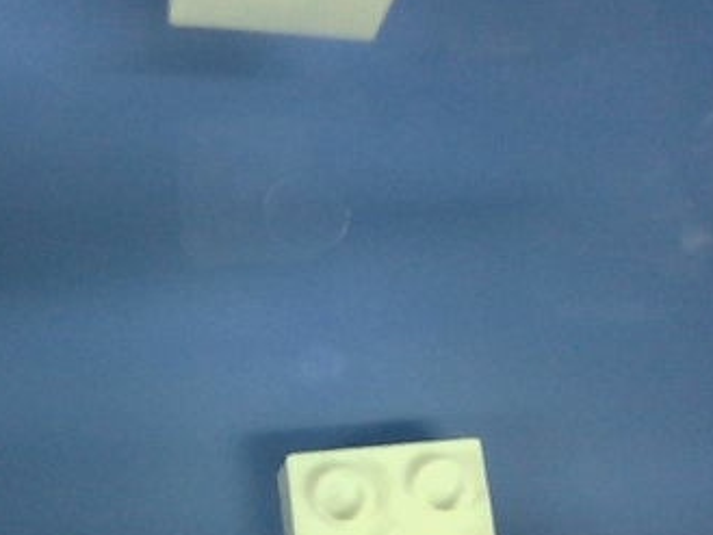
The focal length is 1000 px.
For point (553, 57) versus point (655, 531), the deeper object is point (553, 57).
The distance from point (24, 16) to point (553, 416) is 13 cm.
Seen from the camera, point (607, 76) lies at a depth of 21 cm.
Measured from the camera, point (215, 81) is 20 cm away.
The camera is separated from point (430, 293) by 19 cm.
